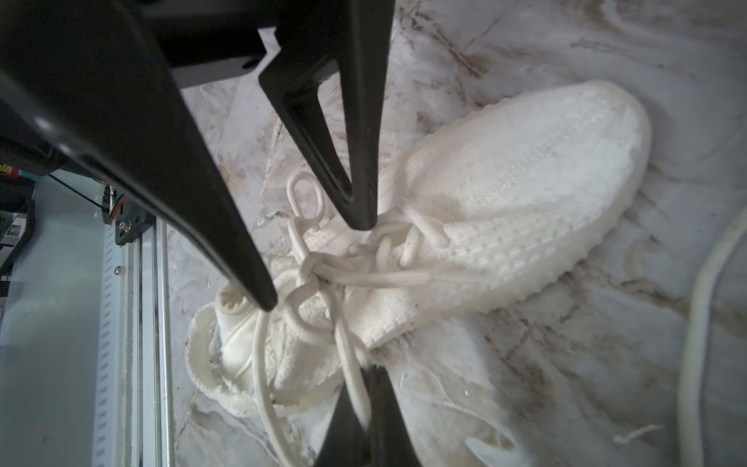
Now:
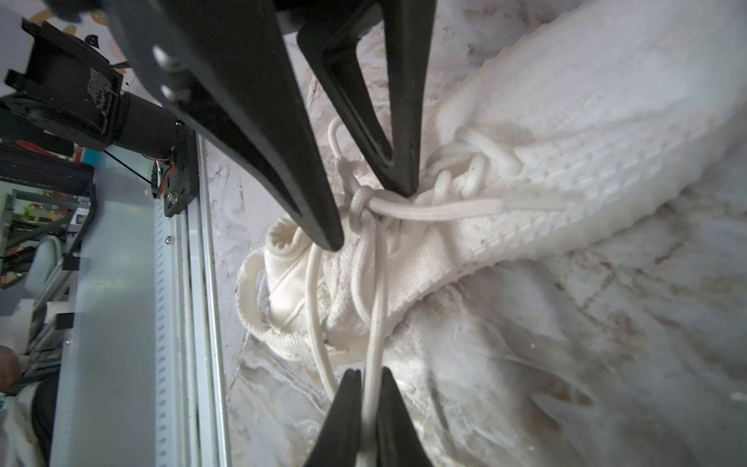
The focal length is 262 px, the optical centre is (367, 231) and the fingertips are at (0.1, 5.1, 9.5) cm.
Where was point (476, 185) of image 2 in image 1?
[411, 256]
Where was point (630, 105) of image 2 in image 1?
[533, 194]
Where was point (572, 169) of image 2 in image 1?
[488, 247]
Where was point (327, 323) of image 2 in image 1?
[274, 384]
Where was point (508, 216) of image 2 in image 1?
[437, 284]
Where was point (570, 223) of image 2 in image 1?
[490, 289]
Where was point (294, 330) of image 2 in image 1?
[244, 388]
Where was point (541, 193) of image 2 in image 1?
[465, 264]
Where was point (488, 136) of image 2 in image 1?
[423, 210]
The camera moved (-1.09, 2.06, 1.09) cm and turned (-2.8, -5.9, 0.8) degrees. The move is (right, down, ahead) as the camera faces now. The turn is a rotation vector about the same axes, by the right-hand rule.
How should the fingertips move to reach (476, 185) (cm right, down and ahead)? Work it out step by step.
In image 1: (411, 256)
Lens distortion: small, but non-square pixels can throw off triangulation
Depth ≈ 9.5 cm
Right of the camera = (x − centre x) × depth ÷ focal length = (476 − 367) × 9.5 ÷ 262 = 4.0 cm
Down from the camera = (y − centre y) × depth ÷ focal length = (185 − 231) × 9.5 ÷ 262 = -1.7 cm
Offset = (right, down, depth) − fingertips = (4.0, -1.7, 9.5) − (0.1, 5.1, 9.5) = (3.9, -6.8, 0.0) cm
If I closed now, would that point be between the fingertips? no
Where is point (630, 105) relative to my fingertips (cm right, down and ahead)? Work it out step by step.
In image 1: (533, 194)
Lens distortion: small
Without the rotation = (533, 194) rotated by (2.8, 5.9, -0.8) degrees = (575, 175)
Shift in y = 175 − 105 = 70 px
Pixels from centre = 175 − 231 = -56 px
Depth = (focal length × move down − pixels from centre × move ahead) ÷ shift = (262 × 2.06 − (-56) × 1.09) ÷ 70 = (539.72 − (-61.04)) ÷ 70 = 600.76 ÷ 70 = 8.6 cm
Right of the camera ≈ 8.6 cm
Down from the camera ≈ -3.9 cm
Offset = (right, down, depth) − fingertips = (8.6, -3.9, 8.6) − (0.1, 5.1, 9.5) = (8.5, -9.0, -0.9) cm
If I closed now, would that point be between the fingertips? no
